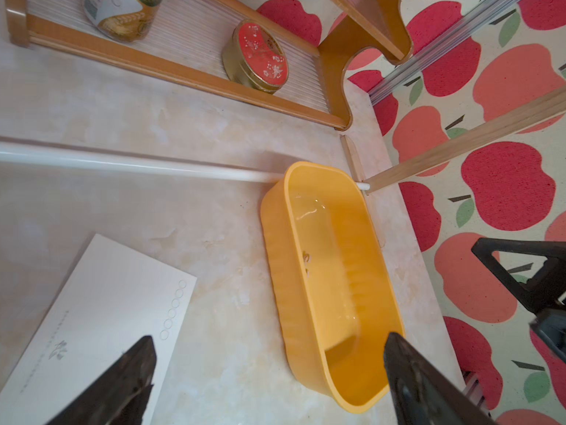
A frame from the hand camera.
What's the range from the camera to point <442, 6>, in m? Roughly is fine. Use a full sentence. Point <442, 6> is at a depth of 0.58 meters.
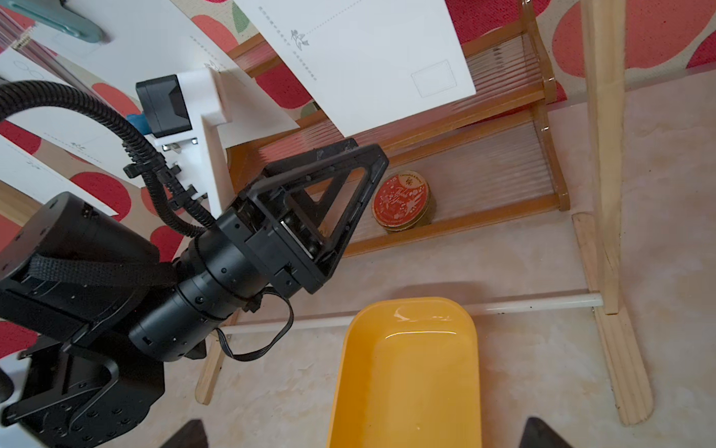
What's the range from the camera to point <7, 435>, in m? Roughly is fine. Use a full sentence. Point <7, 435> is at a depth of 0.20 meters.
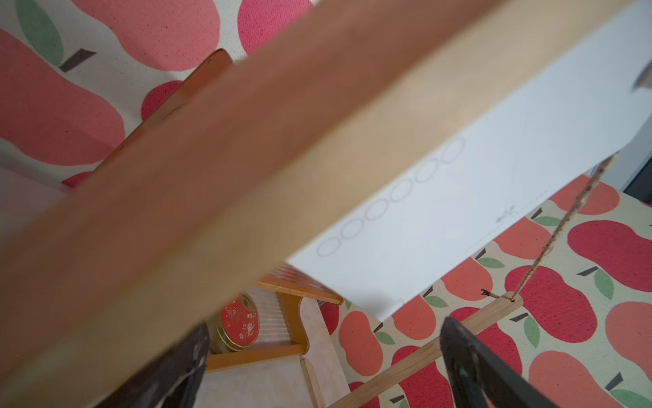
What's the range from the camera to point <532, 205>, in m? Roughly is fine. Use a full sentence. Point <532, 205> is at a depth of 0.11 meters.
